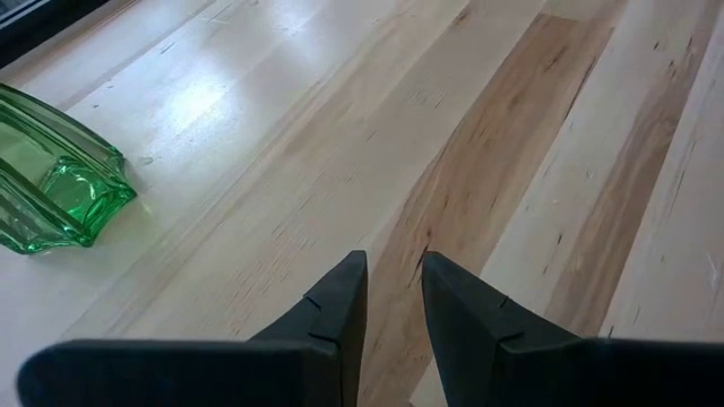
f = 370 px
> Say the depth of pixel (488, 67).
207 millimetres
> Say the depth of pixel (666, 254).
140 millimetres
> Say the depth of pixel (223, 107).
217 millimetres
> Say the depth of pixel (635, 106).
179 millimetres
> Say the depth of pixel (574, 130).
176 millimetres
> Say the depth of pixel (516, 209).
158 millimetres
